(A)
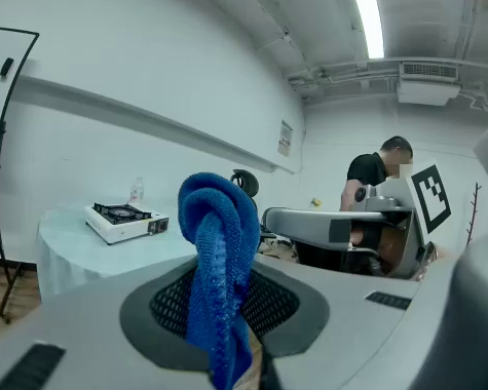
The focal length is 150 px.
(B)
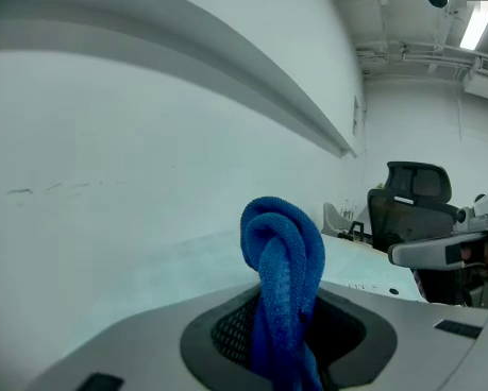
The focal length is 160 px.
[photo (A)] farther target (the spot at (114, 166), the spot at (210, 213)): The spot at (114, 166).
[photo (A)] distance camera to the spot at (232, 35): 130.8 cm.
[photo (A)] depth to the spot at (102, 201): 80.1 cm.
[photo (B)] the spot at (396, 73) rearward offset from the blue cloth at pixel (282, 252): 153.8 cm.
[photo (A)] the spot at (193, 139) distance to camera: 143.6 cm.
